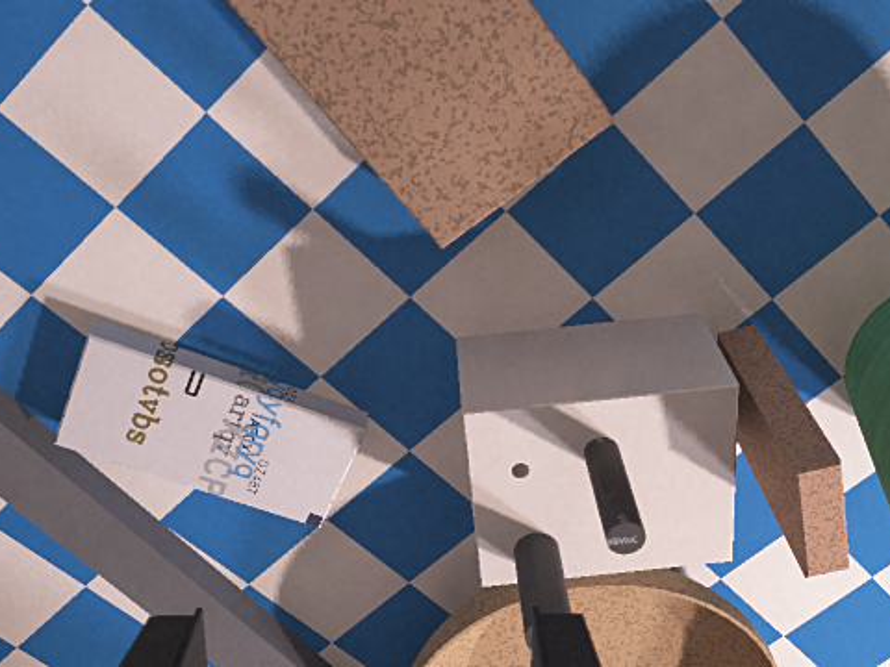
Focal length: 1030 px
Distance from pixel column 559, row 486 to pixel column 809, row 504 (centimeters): 6.9 centimetres
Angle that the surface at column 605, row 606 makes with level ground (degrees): 0 degrees
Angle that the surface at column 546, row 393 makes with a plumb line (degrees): 0 degrees
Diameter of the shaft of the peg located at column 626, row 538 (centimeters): 1.0 centimetres
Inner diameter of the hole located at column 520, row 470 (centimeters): 0.5 centimetres
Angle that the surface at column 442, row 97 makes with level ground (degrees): 0 degrees
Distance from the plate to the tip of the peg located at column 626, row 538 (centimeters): 3.8 centimetres
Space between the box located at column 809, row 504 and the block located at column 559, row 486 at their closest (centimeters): 0.5 centimetres
